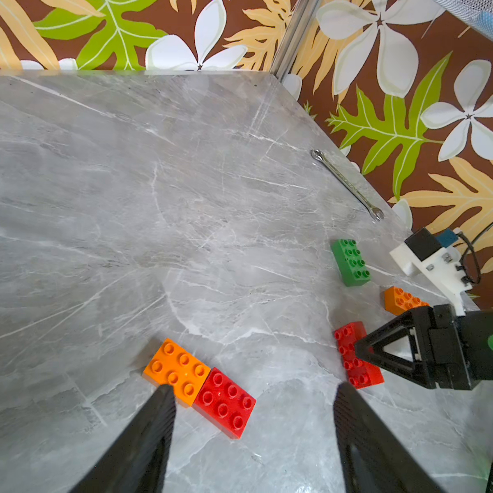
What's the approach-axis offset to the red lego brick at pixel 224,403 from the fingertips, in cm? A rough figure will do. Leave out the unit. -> 9
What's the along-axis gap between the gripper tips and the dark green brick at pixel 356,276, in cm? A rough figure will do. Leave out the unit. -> 26
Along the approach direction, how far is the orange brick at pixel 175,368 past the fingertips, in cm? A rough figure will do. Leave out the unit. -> 10
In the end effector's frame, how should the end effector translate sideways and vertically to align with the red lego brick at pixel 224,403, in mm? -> left 25; down 133
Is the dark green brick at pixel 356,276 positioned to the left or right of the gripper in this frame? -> right
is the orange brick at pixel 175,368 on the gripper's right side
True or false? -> false
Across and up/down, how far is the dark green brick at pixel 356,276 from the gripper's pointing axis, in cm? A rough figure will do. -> right 14; down 12
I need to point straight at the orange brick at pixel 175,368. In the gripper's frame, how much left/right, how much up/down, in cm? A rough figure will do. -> left 7; down 11
